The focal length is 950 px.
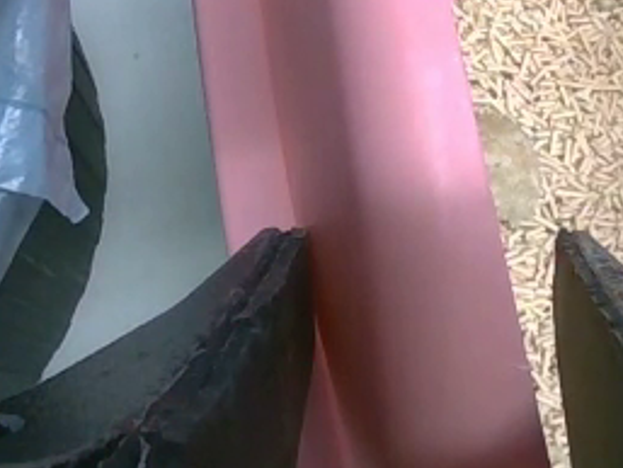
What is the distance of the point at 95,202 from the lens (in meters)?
0.239

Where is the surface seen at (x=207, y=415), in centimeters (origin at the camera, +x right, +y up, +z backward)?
(-0.9, -1.5, -8.4)

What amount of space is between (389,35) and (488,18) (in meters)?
0.142

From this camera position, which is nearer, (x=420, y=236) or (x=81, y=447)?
(x=81, y=447)

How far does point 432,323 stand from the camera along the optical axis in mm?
105

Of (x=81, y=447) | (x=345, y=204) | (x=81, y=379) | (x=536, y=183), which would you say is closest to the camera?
(x=81, y=447)

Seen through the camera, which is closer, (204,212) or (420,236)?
(420,236)

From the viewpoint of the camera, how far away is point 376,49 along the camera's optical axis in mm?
104

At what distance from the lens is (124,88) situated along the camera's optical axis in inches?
10.12

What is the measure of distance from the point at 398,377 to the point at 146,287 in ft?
0.477

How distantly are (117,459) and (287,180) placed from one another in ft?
0.273

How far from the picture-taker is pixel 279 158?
0.482ft

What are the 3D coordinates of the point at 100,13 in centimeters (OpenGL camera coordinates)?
(-5.7, 6.0, -26.3)

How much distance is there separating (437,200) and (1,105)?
46mm

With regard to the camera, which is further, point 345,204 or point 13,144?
point 345,204

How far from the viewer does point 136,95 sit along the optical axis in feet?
0.841

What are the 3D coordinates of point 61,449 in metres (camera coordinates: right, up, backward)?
(-0.017, -0.015, -0.071)

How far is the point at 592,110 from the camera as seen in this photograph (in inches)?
9.16

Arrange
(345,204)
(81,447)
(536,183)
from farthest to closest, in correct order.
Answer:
(536,183) → (345,204) → (81,447)

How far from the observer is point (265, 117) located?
14.8 cm

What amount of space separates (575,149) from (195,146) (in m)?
0.098

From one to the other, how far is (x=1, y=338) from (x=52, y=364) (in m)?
0.038

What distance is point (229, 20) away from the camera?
152 millimetres
